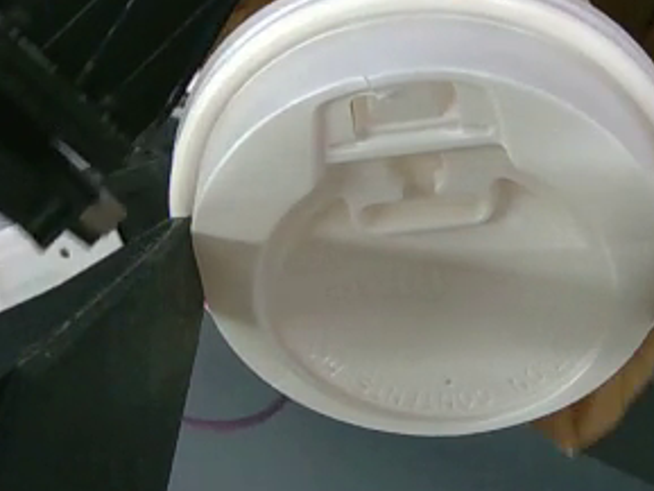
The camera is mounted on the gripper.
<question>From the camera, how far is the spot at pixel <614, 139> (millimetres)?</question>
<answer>It's 121 millimetres away.</answer>
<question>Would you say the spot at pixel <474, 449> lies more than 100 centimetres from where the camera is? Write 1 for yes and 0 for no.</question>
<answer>0</answer>
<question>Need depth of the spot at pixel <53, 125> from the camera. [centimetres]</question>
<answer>The spot at pixel <53, 125> sits about 18.3 centimetres away.</answer>
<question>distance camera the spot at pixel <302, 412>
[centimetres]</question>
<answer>74.2 centimetres, roughly.</answer>
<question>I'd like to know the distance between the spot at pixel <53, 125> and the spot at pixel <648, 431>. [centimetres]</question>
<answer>Close to 45.3 centimetres.</answer>
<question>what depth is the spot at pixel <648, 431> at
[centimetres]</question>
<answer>That's 53.7 centimetres.</answer>
